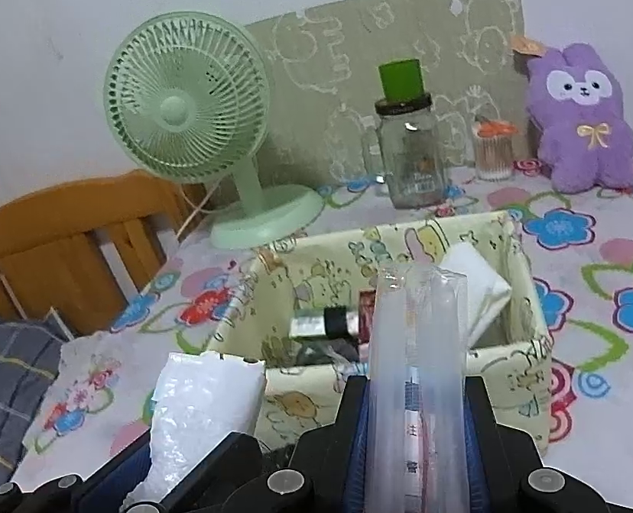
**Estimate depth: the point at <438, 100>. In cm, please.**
65.8 centimeters, roughly.

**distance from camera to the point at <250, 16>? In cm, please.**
About 65.3 centimeters from the camera.

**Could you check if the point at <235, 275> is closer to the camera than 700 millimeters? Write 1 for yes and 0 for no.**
1

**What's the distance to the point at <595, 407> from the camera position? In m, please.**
Its depth is about 0.260 meters.

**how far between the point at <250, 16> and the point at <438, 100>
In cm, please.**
About 31.7 centimeters apart.

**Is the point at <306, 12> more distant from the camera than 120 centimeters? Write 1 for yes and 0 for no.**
0

